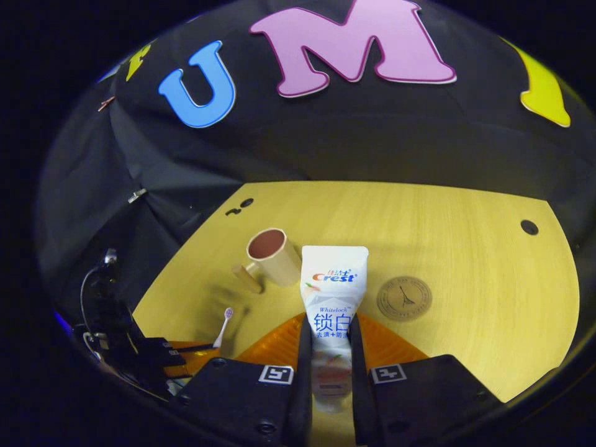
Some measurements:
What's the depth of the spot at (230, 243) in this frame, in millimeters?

About 568 millimeters from the camera.

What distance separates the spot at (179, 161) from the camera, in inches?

28.0 inches, roughly.

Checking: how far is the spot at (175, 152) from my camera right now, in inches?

26.2 inches from the camera.

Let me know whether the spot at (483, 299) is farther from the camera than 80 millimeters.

yes

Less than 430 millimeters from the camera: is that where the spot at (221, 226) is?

no

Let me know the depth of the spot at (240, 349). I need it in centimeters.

About 28.7 centimeters from the camera.

